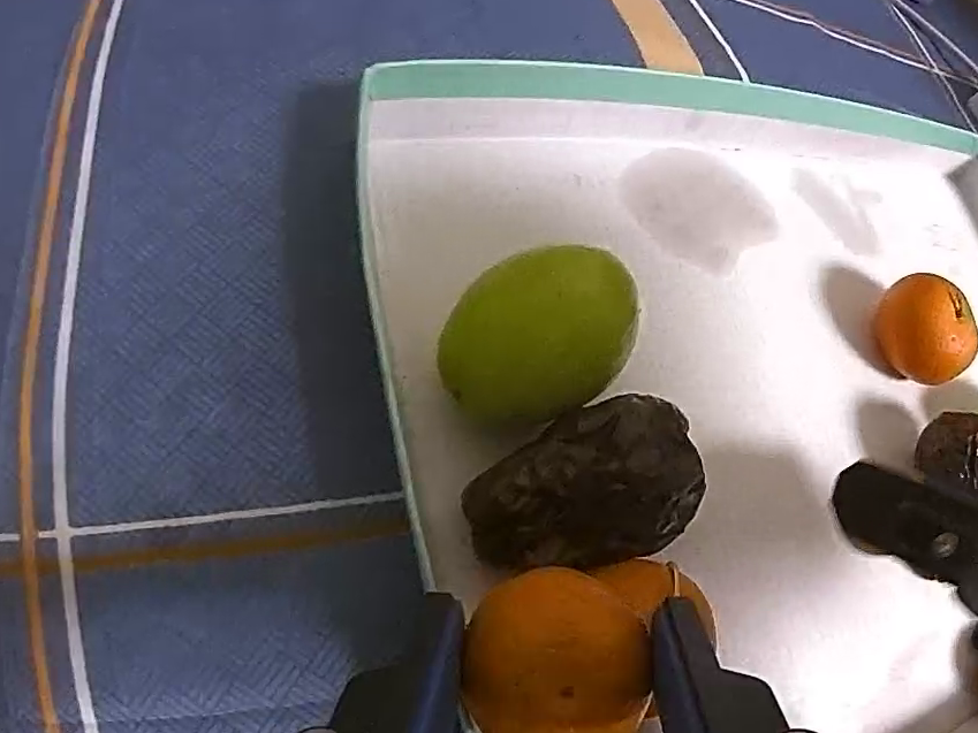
Using clock directions with 12 straight ahead, is the tray at (757, 211) nearer 3 o'clock or 9 o'clock for someone behind the camera facing the same way? 3 o'clock
Suppose a toy car drives from the tray at (757, 211) straight to the photo's right side. Does it have to cross the middle of the photo? no
